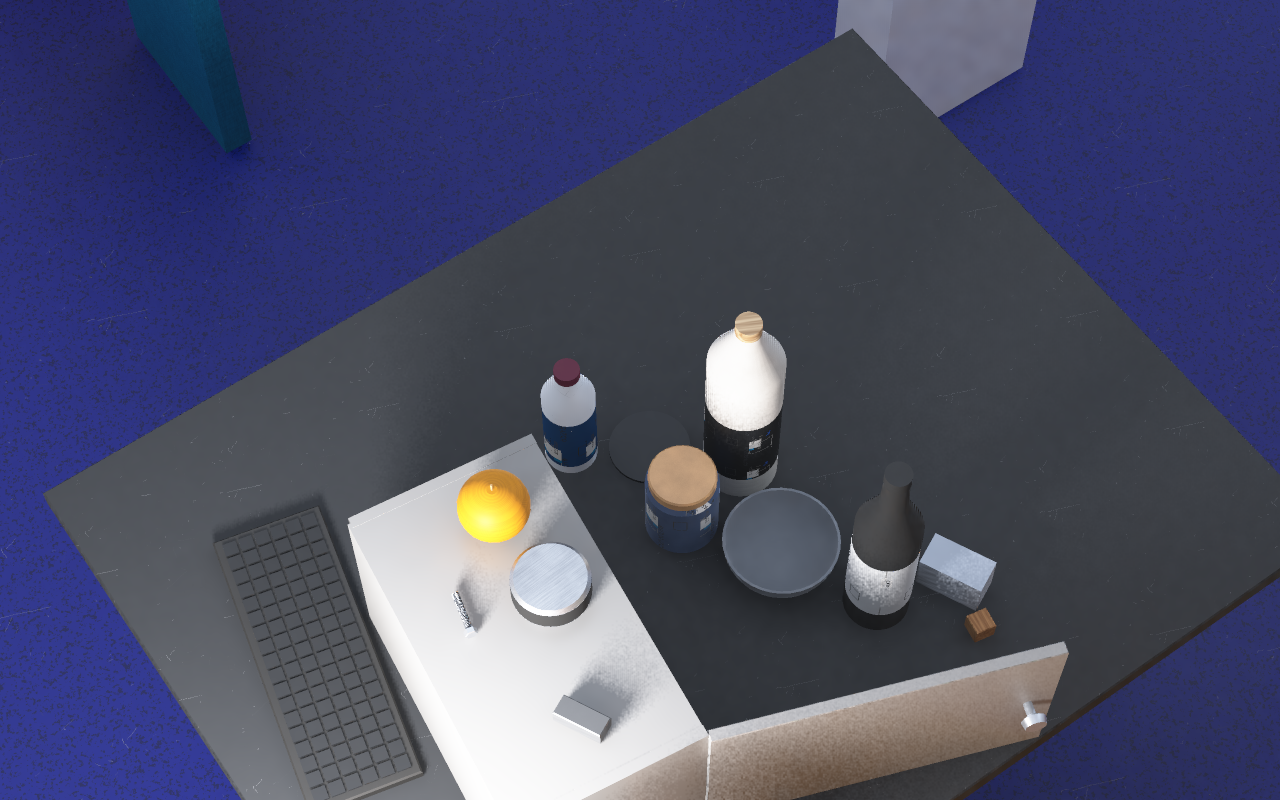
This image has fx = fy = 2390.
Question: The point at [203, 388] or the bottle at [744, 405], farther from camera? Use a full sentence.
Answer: Seen from the camera, of the point at [203, 388] and the bottle at [744, 405] the further one is the point at [203, 388].

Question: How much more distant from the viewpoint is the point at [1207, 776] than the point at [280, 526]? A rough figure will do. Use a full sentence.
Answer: Seen from the camera, the point at [1207, 776] lies further off than the point at [280, 526] by about 0.7m.

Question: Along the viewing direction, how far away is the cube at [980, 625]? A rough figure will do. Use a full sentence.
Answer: Seen from the camera, the cube at [980, 625] lies at a depth of 2.7m.

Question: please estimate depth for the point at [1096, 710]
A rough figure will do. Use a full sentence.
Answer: The range from the camera to the point at [1096, 710] is 3.5m.

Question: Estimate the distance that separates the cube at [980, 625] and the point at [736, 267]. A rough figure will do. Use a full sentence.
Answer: A string stretched from the cube at [980, 625] to the point at [736, 267] would measure 0.6m.

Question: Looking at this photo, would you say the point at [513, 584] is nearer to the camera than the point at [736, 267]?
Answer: yep

